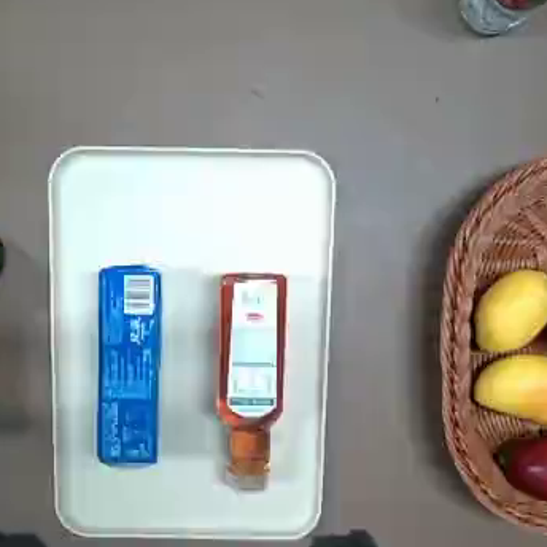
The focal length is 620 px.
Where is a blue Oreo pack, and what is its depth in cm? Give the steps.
Position in the image: (129, 288)
Opposite edges: (128, 465), (130, 266)
Apparent size = √((130 - 128)² + (465 - 266)²) = 199 px
Physical size ≈ 17.6 cm
Distance = focal length · physical size / apparent size = 620 · 17.6 / 199 = 54.8 cm
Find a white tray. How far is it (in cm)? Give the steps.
Position in the image: (197, 213)
Opposite edges: (186, 536), (193, 149)
Apparent size = √((193 - 186)² + (536 - 149)²) = 387 px
Physical size ≈ 37.7 cm
Distance = focal length · physical size / apparent size = 620 · 37.7 / 387 = 60.4 cm
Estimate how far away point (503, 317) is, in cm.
53.4
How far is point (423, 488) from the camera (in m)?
0.614
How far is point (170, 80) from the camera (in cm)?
56.0
